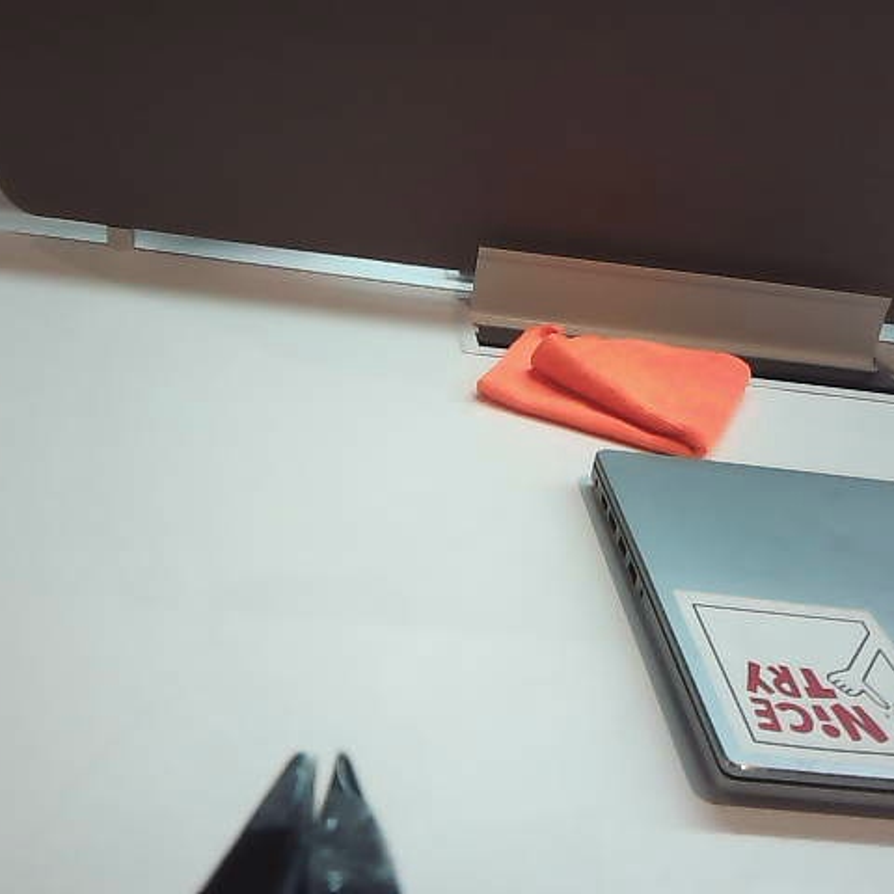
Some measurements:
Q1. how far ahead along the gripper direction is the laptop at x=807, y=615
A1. About 0.230 metres.

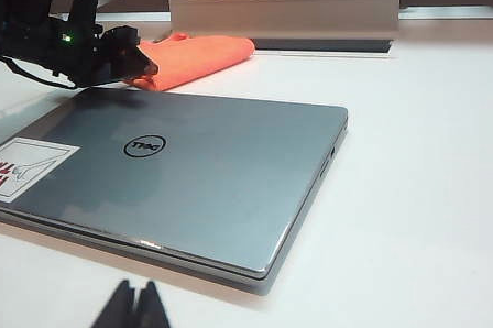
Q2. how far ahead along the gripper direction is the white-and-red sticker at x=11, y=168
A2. About 0.300 metres.

